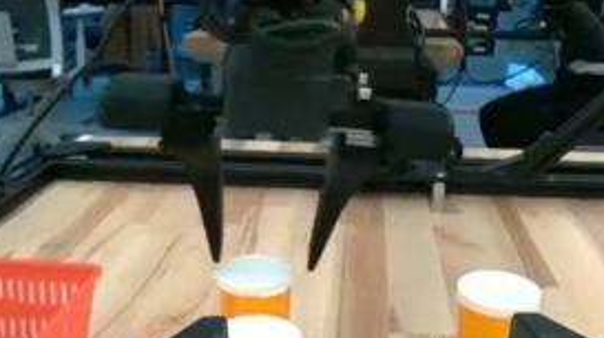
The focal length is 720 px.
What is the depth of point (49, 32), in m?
3.155
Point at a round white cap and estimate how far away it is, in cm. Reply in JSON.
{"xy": [494, 292], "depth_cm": 39.2}
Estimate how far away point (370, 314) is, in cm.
50.6
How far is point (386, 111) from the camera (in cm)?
37.4
